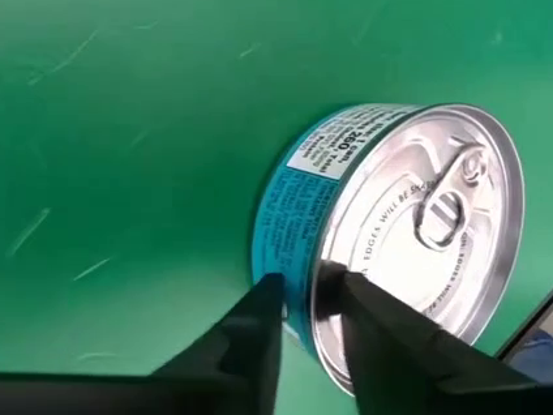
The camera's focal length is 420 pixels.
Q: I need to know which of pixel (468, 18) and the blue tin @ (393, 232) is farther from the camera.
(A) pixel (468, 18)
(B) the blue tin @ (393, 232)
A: A
